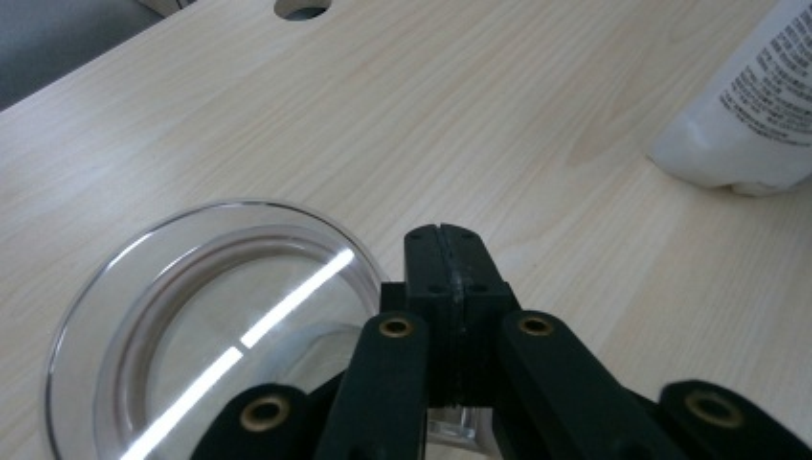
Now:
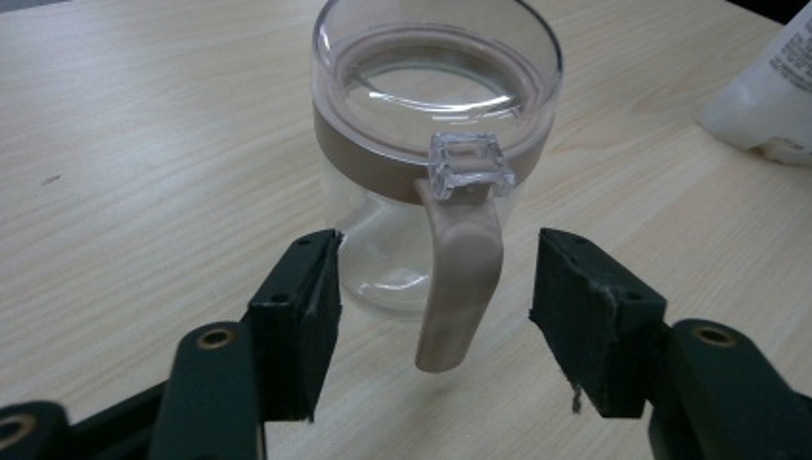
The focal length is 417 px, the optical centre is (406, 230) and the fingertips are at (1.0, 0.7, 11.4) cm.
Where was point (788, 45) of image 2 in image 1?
[739, 80]
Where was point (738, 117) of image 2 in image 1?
[694, 161]
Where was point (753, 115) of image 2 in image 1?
[711, 161]
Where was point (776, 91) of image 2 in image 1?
[733, 134]
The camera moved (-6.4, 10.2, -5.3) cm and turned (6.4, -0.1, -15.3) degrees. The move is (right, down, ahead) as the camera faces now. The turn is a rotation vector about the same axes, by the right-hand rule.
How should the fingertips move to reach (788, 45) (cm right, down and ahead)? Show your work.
Match in image 1: (739, 80)
Lens distortion: small
Without the rotation = (739, 80) rotated by (-6.4, 0.1, 15.3) degrees = (754, 220)
Shift in y = 220 - 45 = 175 px
Pixels from centre = 220 - 230 = -10 px
Depth = (focal length * move down - pixels from centre * move ahead) / shift = (417 * 10.2 - (-10) * (-5.3)) / 175 = (4253.4 - 53) / 175 = 4200.4 / 175 = 24.0 cm
Right of the camera = (x - centre x) * depth / focal length = (788 - 406) * 24.0 / 417 = 22.0 cm
Down from the camera = (y - centre y) * depth / focal length = (45 - 230) * 24.0 / 417 = -10.6 cm
From the fingertips = (right, down, depth) - fingertips = (22.0, -10.6, 24.0) - (1.0, 0.7, 11.4) = (21.0, -11.3, 12.6) cm
Would closing now pinch that exact spot? no
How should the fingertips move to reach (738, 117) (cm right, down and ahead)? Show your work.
Match in image 1: (694, 161)
Lens distortion: small
Without the rotation = (694, 161) rotated by (-6.4, 0.1, 15.3) degrees = (696, 286)
Shift in y = 286 - 117 = 169 px
Pixels from centre = 286 - 230 = 56 px
Depth = (focal length * move down - pixels from centre * move ahead) / shift = (417 * 10.2 - 56 * (-5.3)) / 169 = (4253.4 - (-296.8)) / 169 = 4550.2 / 169 = 26.9 cm
Right of the camera: about 21.7 cm
Down from the camera: about -7.3 cm
From the fingertips = (right, down, depth) - fingertips = (21.7, -7.3, 26.9) - (1.0, 0.7, 11.4) = (20.7, -8.0, 15.5) cm
Would closing now pinch that exact spot? no
